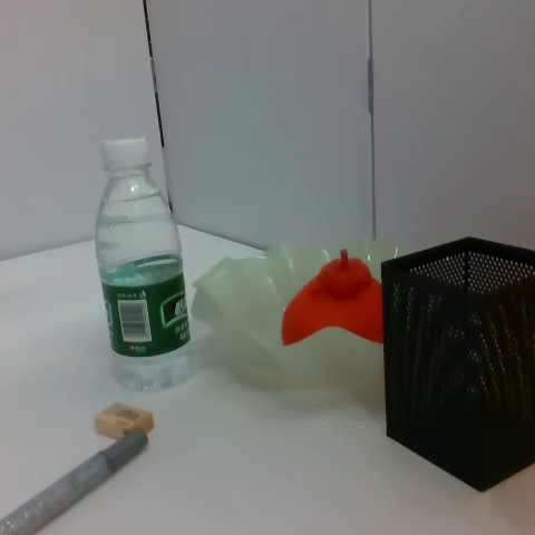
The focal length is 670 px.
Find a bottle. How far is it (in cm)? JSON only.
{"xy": [140, 269], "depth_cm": 46.1}
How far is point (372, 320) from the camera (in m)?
0.477
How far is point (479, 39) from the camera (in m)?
0.510
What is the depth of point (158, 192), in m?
0.474
